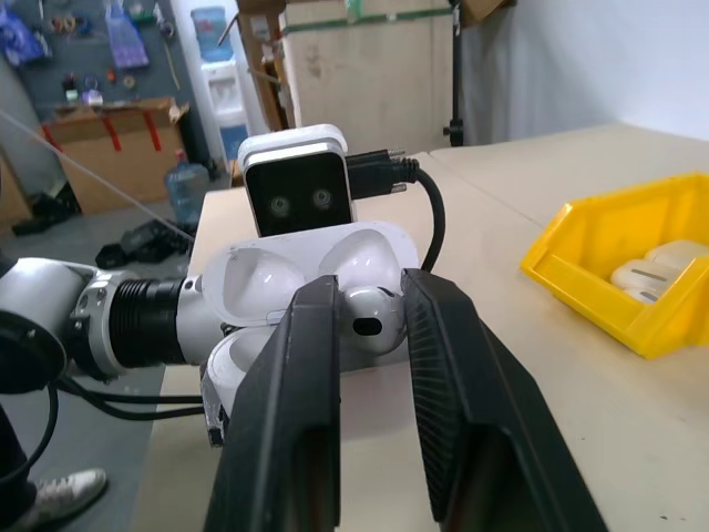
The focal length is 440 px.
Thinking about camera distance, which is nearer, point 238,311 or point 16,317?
point 238,311

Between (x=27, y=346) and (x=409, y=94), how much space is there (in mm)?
985

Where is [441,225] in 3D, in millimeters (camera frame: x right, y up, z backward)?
(47, 20, -221)

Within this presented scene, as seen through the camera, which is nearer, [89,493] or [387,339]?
[387,339]

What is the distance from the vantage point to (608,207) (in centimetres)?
36.3

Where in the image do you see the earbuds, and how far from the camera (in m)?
(371, 321), 0.098 m

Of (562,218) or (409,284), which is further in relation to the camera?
(562,218)

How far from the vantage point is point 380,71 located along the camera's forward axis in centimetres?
100.5

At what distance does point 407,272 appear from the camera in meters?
0.09

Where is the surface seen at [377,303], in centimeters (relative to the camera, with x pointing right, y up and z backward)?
(0.6, -0.8, -9.6)

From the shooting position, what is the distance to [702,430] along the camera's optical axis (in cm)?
23.8

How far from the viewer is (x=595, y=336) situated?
317 mm

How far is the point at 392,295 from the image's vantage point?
99 millimetres

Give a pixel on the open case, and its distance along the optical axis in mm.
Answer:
[278, 278], 138 mm

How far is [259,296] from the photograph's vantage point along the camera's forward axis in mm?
137

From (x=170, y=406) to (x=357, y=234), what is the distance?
23.9 cm

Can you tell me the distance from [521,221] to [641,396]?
0.27 m

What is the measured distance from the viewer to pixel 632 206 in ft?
1.22

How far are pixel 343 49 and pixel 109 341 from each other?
89.4 cm
